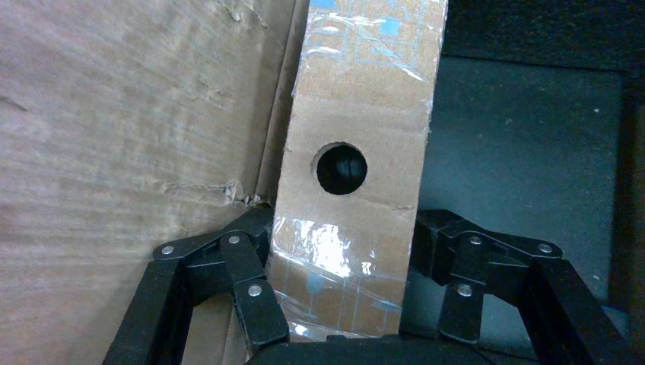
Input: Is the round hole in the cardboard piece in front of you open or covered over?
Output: The round hole is open, with darkness showing through it.
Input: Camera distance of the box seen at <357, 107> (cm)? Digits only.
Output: 13
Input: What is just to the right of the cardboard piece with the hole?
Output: A flat, dark panel is to the right of it.
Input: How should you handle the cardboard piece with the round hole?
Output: Grip it lightly by its two sides so that the cardboard isn't crushed.
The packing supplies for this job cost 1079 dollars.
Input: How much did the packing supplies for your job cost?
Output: 1079 dollars
